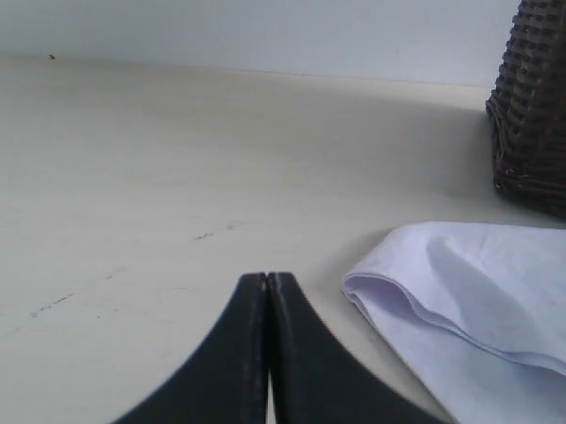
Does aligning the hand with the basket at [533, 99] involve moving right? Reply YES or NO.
YES.
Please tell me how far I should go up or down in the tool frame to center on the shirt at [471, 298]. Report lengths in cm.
Down: 12.4 cm.
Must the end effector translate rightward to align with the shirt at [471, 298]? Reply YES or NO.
YES.
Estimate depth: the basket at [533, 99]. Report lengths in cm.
Approx. 41.4 cm.
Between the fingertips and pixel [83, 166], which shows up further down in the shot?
The fingertips.
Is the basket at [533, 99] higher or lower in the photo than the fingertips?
Higher.
